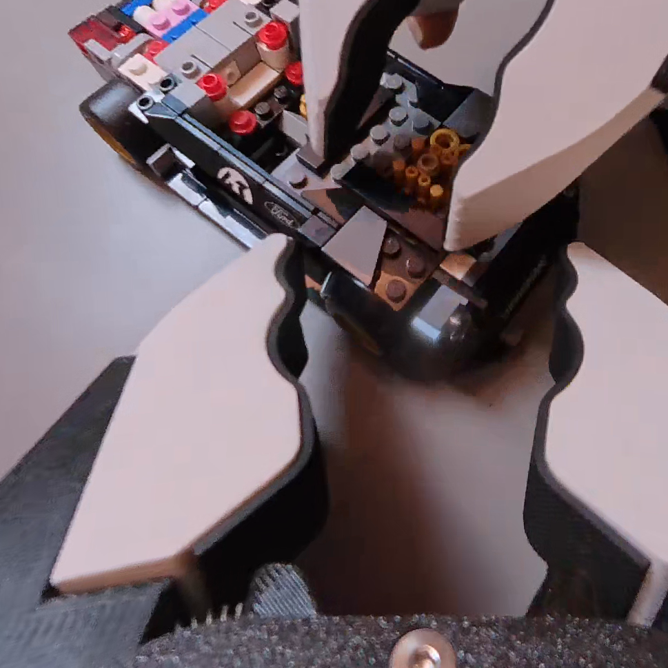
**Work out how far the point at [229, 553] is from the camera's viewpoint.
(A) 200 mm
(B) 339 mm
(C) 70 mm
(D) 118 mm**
C

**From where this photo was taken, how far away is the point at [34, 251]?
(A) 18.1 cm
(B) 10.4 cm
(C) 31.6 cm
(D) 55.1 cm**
A

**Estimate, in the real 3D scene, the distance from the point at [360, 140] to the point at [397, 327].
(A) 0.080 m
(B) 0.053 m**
B

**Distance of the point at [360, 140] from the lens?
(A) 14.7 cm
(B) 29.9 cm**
A

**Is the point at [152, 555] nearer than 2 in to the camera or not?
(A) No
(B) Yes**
A

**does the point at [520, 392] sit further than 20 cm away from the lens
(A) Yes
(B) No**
B

